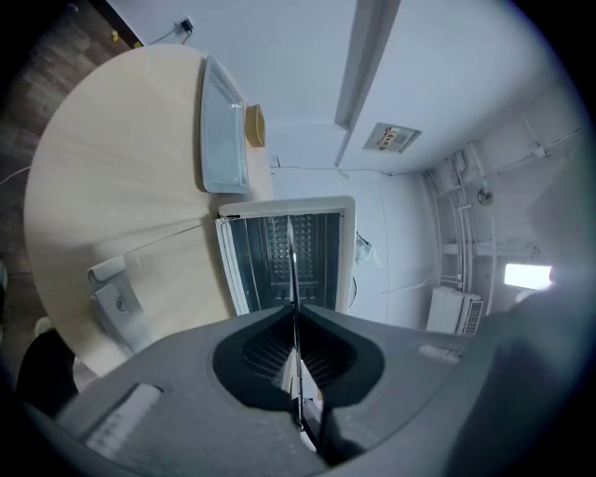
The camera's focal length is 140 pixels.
Quick one: depth of the spot at <268, 252>? (Unit: centimeters) Roughly is fine. Leave out the unit.

52

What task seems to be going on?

Using a gripper to handle a thin, flat item near an open appliance

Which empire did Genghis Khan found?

Genghis Khan founded the Mongol Empire.

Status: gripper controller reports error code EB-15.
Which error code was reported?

The reported error code is EB-15.

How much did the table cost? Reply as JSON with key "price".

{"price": "can't tell from the photo"}

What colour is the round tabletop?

Light beige

